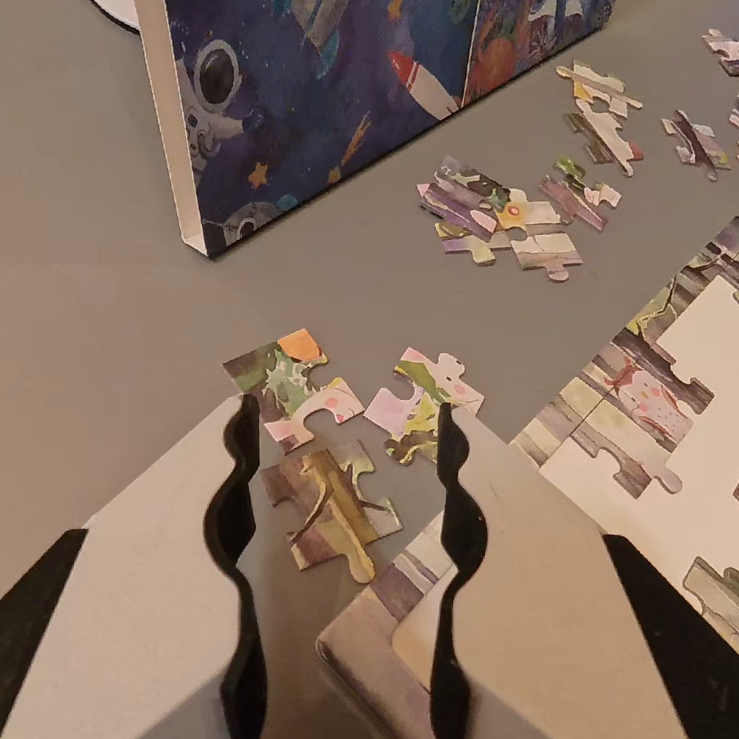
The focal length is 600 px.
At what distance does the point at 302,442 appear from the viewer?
0.583 ft

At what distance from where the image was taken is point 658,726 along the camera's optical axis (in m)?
0.061

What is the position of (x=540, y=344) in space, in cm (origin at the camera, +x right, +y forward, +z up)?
(6.4, 23.0, 0.7)

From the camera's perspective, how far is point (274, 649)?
0.143 metres

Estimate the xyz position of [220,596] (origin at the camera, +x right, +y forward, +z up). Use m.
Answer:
(-0.020, 0.077, -0.032)

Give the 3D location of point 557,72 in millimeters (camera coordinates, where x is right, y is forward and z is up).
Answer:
(96, 337, 146)

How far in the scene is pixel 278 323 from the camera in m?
0.199

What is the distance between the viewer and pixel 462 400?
0.205 m

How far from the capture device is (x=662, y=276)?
27.5 centimetres

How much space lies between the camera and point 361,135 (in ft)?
0.782

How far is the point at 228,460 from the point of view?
0.108 meters

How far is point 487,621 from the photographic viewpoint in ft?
0.243
